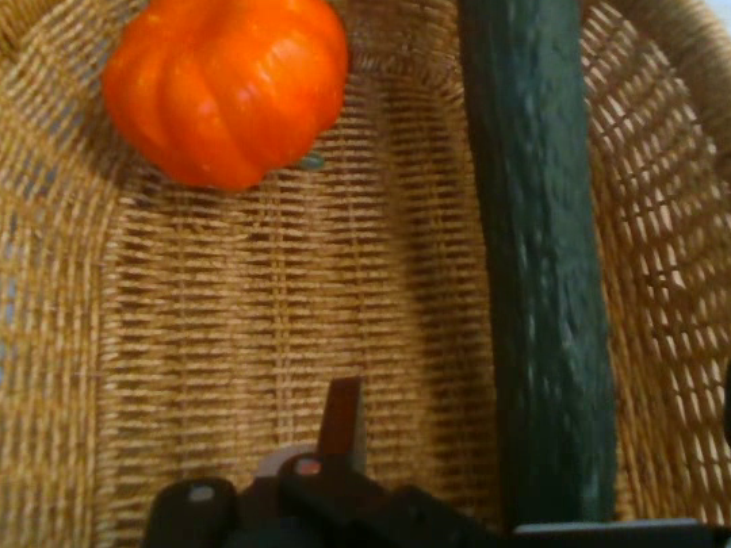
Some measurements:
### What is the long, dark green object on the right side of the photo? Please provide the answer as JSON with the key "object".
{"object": "cucumber"}

### Determine whether the weave at x=228, y=341 is positioned at a distance of less than 100 millimeters from the camera. Reply YES or NO.
NO

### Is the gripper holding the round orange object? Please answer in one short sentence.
No, the gripper is not holding the round orange object.

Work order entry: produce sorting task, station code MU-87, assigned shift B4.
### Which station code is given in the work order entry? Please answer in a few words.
Station code MU-87

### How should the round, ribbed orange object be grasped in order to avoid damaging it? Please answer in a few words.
Gently, around its sides

### So how far away from us is the cucumber at x=538, y=233 in this picture?
230 millimeters

